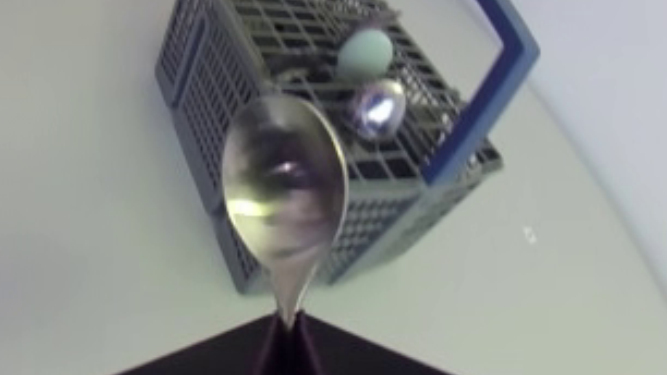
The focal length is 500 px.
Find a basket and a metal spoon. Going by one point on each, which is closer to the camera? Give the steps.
Basket: pixel (267, 9), depth ≈ 28.9 cm
Metal spoon: pixel (282, 153), depth ≈ 10.8 cm
Compare the depths: 10.8 < 28.9
Answer: metal spoon
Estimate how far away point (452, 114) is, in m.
0.305
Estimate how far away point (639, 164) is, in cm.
59.3
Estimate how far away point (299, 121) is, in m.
0.106
